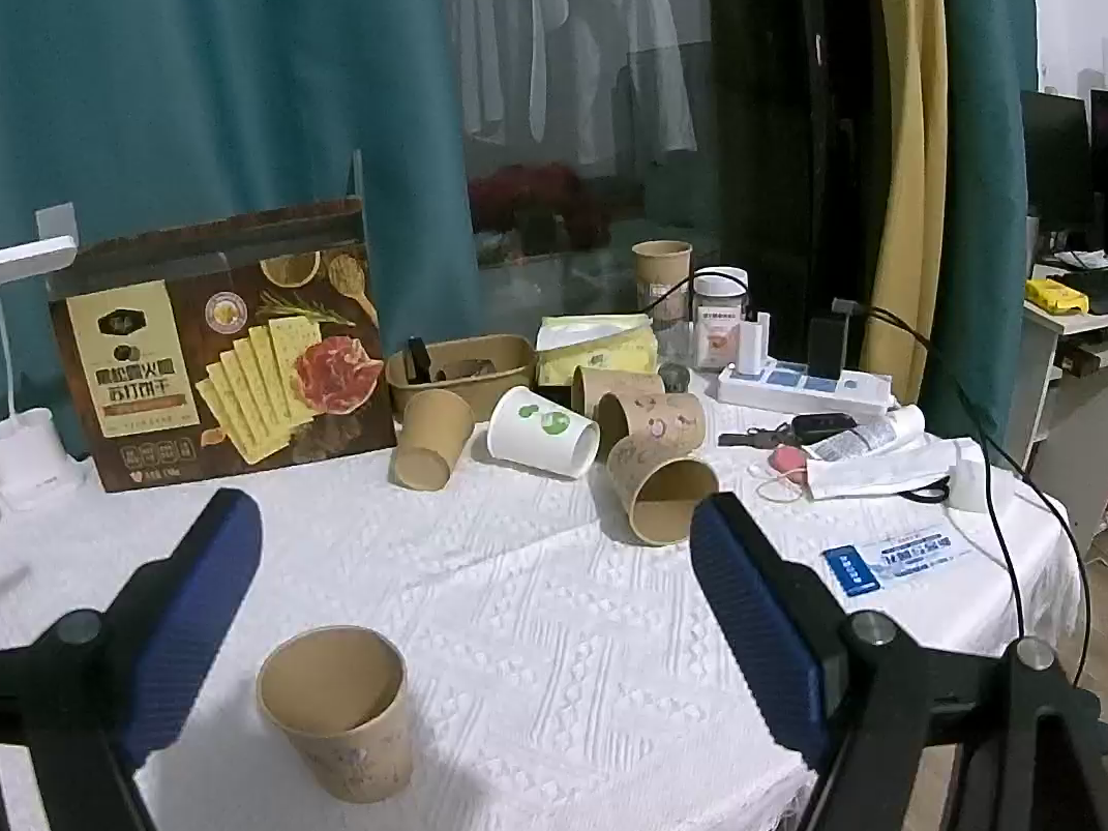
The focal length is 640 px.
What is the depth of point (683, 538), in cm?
45.2
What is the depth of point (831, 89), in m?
1.00
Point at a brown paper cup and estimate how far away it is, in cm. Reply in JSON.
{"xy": [339, 712], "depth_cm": 29.5}
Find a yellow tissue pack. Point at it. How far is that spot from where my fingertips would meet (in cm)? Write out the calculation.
Where the fingertips would meet: pixel (477, 496), depth ≈ 12.9 cm
Yellow tissue pack: pixel (593, 350), depth ≈ 64.6 cm
Forward = object depth − fingertip depth = 64.6 − 12.9 = 51.7 cm
Right of the fingertips ≈ 12.4 cm
Down from the fingertips ≈ -0.7 cm
Total distance = √(forward² + right² + down²) = √(51.7² + 12.4² + (-0.7)²) = 53.2 cm
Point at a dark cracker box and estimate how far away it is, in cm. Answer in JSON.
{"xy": [226, 345], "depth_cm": 58.5}
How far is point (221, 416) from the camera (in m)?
0.60
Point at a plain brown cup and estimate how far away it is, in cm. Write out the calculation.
Position in the image: (429, 440)
Edge pixels: (407, 488), (451, 392)
Apparent size = √((451 − 407)² + (488 − 392)²) = 106 px
Real size ≈ 10.2 cm
Distance = focal length × real size / apparent size = 640 × 10.2 / 106 = 61.6 cm
